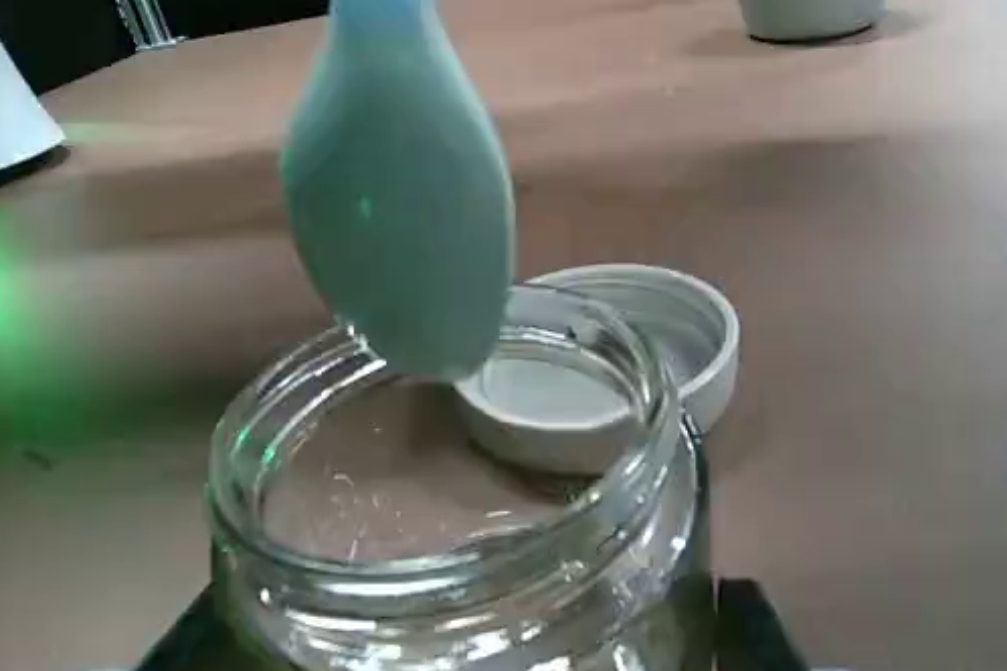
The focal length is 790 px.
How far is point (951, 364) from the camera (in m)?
0.22
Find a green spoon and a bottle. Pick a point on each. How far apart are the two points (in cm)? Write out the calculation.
Green spoon: at (395, 168), depth: about 15.0 cm
Bottle: at (458, 572), depth: about 11.2 cm
Gap in the image plane: about 6.7 cm
Depth gap = 15.0 - 11.2 = 3.8 cm
Total distance = sqrt(gap in the image plane^2 + depth gap^2) = sqrt(6.7^2 + 3.8^2) = 7.7 cm
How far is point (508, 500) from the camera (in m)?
0.20
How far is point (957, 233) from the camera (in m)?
0.28
